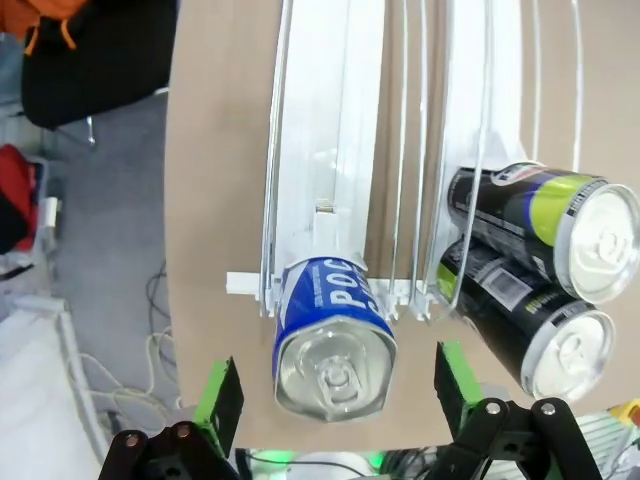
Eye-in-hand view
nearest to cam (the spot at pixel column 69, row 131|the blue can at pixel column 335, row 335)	the blue can at pixel column 335, row 335
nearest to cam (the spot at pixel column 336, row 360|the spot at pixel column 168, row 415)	the spot at pixel column 336, row 360
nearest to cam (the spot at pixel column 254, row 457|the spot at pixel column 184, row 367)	the spot at pixel column 184, row 367
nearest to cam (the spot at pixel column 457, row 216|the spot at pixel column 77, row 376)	the spot at pixel column 457, row 216
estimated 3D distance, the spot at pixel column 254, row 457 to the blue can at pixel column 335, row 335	475 millimeters
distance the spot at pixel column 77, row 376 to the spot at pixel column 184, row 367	1399 millimeters
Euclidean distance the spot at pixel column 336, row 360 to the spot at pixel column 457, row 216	162 millimeters
